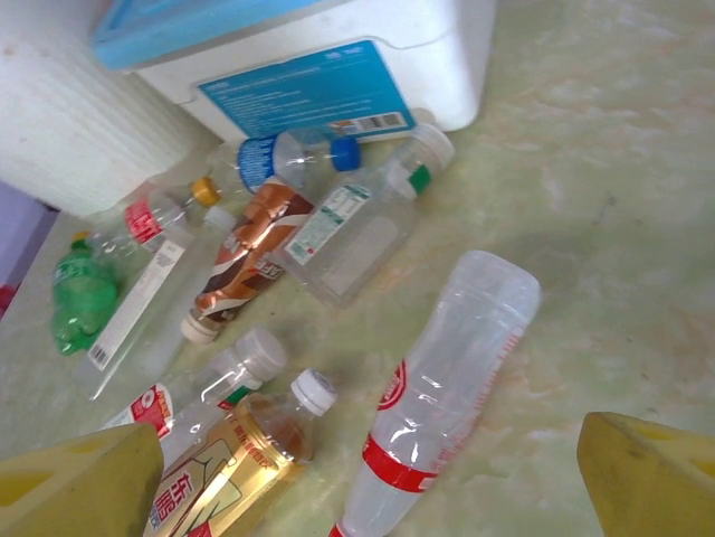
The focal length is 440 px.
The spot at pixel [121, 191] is 6cm above the floor.
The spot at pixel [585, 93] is 0cm above the floor.
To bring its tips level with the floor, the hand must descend 20cm.
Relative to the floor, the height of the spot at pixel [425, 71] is 8cm.
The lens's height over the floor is 29cm.
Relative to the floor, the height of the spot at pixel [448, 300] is 5cm.
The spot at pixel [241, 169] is 5cm above the floor.
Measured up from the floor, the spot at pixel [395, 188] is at 4cm.
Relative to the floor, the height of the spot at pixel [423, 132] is 5cm.
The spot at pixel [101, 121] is 13cm above the floor.
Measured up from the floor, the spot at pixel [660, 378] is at 0cm.
